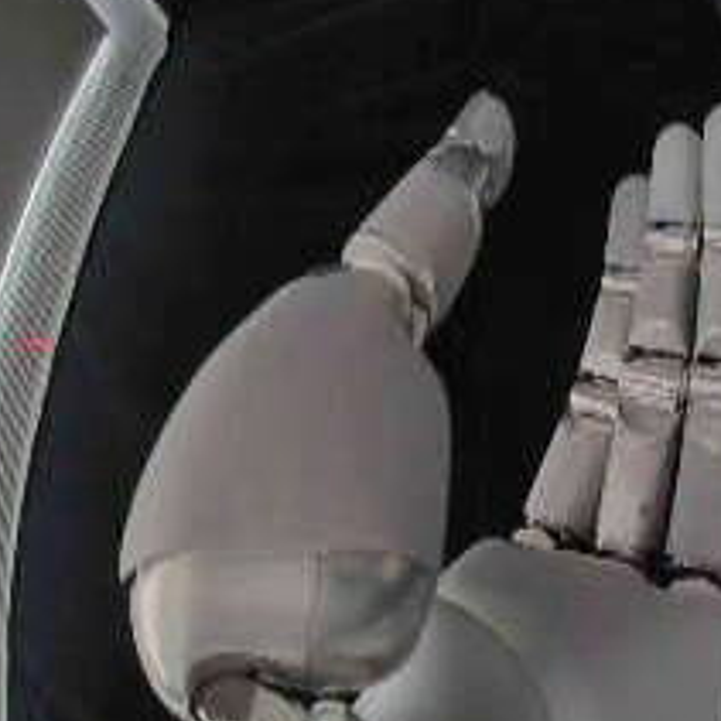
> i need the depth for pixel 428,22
Depth: 113.0 cm.
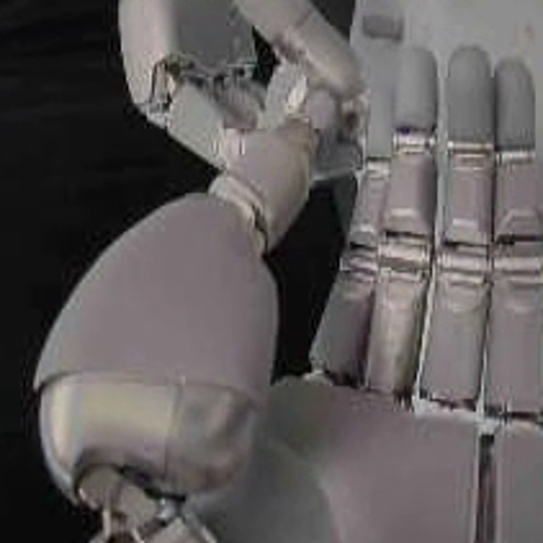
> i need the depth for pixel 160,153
Depth: 117.6 cm.
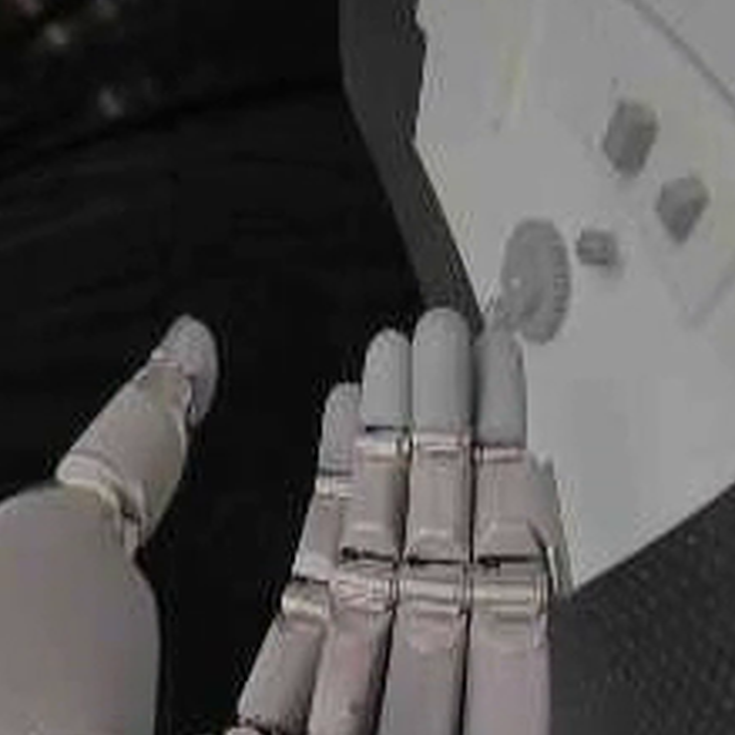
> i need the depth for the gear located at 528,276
Depth: 31.8 cm.
